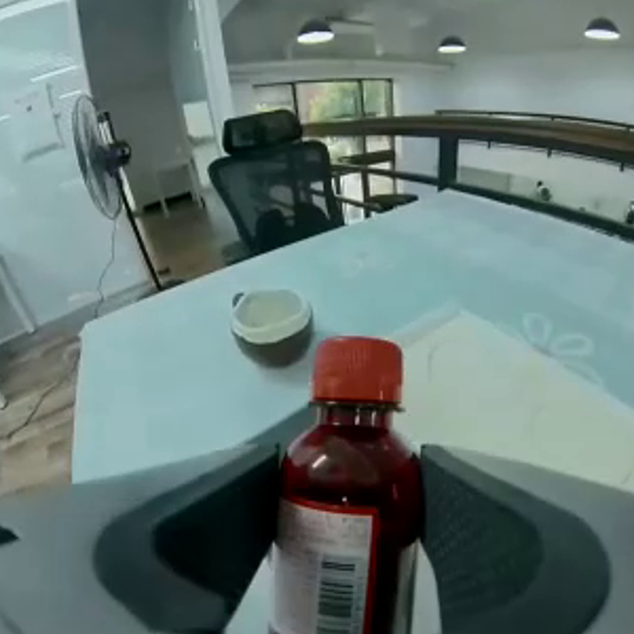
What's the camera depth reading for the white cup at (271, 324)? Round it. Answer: 0.38 metres
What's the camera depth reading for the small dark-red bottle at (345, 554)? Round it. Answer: 0.08 metres
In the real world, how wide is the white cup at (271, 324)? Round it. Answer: 0.09 metres
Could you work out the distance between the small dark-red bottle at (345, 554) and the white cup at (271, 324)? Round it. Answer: 0.32 metres
